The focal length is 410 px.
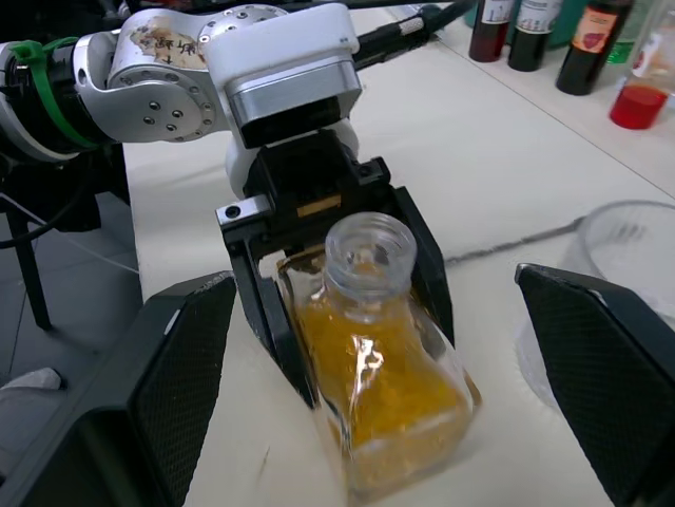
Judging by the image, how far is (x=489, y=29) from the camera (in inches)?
17.79

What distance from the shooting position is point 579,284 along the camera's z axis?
0.259ft

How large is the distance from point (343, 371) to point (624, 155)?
350mm

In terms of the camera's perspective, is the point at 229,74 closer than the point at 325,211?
Yes

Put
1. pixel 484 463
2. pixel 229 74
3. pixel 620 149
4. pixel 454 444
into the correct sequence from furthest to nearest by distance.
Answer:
pixel 620 149 → pixel 484 463 → pixel 454 444 → pixel 229 74

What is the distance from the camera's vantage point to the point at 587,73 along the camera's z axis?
40.4cm

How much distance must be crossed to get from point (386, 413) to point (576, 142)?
34.4 cm

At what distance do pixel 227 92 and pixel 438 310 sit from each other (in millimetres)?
113

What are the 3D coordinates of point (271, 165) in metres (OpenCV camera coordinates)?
(-0.027, -0.034, 0.169)

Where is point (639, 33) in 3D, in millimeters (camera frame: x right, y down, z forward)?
(280, -198, 380)

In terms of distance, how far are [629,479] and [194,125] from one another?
23.5 centimetres

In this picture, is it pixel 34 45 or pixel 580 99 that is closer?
pixel 34 45

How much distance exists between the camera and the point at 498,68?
468 millimetres

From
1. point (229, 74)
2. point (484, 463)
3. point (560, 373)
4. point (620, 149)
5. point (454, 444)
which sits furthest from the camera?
point (620, 149)

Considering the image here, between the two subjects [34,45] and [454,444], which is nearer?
[454,444]

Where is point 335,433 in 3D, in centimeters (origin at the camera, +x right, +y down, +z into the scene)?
(0.0, 6.1, 13.5)

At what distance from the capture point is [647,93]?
14.18 inches

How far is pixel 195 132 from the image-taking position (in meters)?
0.240

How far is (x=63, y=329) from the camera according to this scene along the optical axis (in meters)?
1.104

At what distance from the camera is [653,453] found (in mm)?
61

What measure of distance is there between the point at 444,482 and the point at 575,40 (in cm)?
41.3

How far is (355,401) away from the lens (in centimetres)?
13.0

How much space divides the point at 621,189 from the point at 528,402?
8.22 inches
